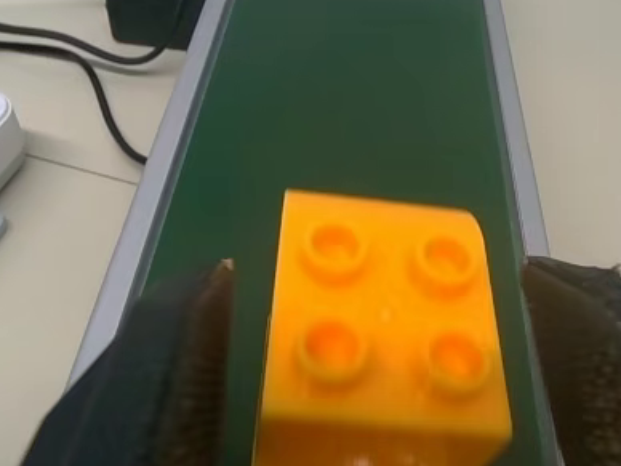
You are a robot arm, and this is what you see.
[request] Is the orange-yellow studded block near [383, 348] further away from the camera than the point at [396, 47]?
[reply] No.
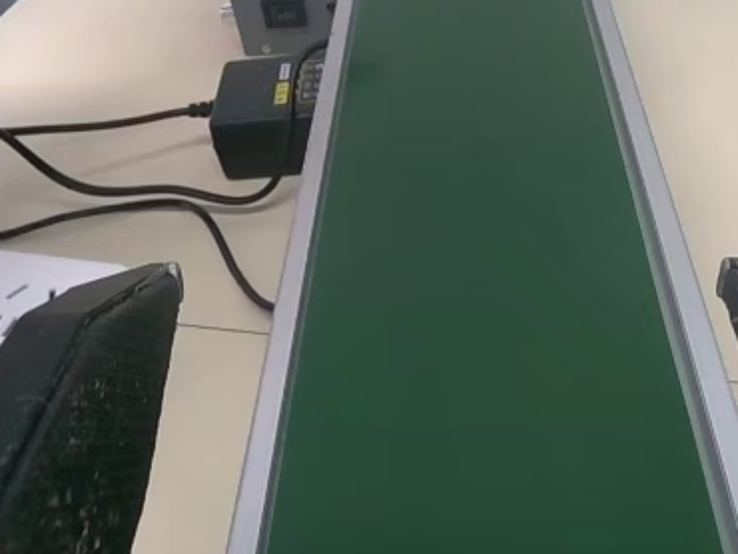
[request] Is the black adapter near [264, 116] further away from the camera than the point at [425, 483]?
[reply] Yes.
